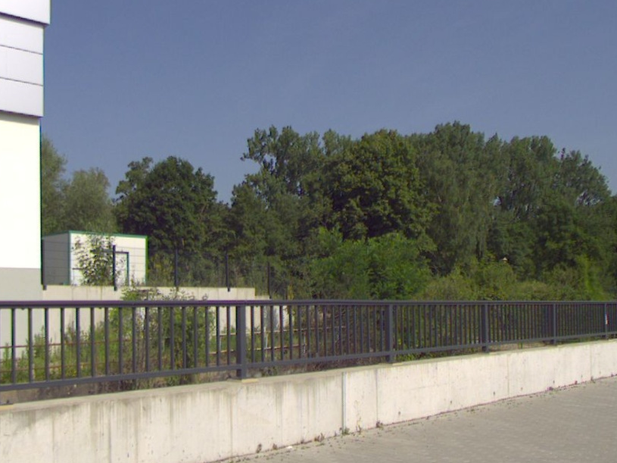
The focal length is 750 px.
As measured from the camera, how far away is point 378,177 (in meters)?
77.3

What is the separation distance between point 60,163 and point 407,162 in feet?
113

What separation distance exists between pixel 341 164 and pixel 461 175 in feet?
42.1

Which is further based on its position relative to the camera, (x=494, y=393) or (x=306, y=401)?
(x=494, y=393)

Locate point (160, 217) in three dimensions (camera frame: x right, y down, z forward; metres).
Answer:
(-13.98, -1.33, 70.04)

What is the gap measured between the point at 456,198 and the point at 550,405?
70.0 metres

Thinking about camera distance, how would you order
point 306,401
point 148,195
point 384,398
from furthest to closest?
point 148,195
point 384,398
point 306,401

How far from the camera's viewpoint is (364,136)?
80072mm

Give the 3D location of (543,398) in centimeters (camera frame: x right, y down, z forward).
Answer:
(307, 215, 1033)

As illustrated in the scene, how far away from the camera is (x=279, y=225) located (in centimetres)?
7305

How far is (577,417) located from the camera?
28.7 feet

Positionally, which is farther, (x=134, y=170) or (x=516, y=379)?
(x=134, y=170)

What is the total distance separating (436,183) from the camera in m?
81.3

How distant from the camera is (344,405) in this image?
7.55m

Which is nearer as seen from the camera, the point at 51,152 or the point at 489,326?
the point at 489,326

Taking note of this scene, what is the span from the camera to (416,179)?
77.8 meters

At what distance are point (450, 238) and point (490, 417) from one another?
243 ft

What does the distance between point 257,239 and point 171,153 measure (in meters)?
11.1

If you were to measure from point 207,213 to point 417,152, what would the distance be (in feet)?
80.4

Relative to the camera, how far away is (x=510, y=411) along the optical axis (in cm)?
911

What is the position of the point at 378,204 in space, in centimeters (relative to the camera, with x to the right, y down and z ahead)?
(654, -250, 7536)

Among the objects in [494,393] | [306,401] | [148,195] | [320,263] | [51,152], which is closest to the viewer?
[306,401]

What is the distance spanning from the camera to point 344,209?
76.7 meters
